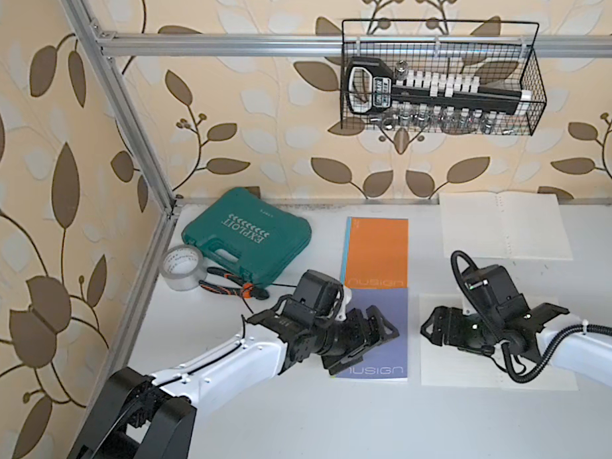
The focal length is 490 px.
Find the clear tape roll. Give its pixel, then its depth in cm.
(183, 266), 110.3 cm
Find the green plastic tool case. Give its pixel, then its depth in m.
(239, 233), 1.106 m
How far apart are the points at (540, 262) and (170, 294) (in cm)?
82.3
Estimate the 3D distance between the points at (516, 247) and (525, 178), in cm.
19.5
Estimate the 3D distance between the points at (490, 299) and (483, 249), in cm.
41.7
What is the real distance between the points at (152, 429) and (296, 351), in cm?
22.8
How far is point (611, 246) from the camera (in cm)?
113.7
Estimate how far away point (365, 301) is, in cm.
104.1
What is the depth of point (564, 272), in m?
1.095
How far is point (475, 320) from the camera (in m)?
0.790
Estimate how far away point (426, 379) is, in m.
0.928
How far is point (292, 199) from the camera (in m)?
1.274
